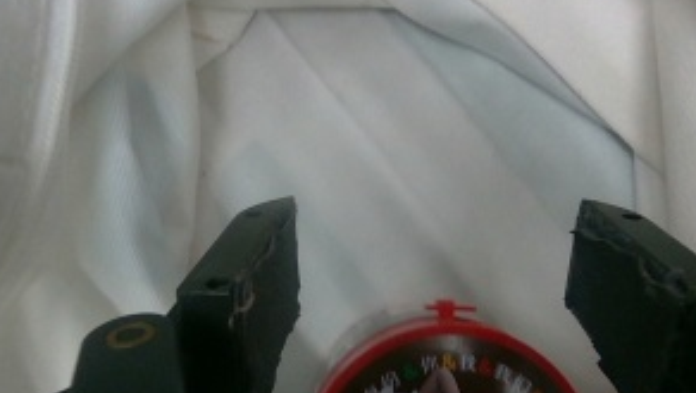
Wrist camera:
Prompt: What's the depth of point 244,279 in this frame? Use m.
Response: 0.076m

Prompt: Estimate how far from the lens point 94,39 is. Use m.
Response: 0.124m

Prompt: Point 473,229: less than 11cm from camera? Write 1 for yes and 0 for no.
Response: 0

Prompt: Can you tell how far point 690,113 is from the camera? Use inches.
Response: 5.8in

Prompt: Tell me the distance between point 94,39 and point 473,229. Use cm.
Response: 13.0cm

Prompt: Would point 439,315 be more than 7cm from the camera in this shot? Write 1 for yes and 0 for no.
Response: 1

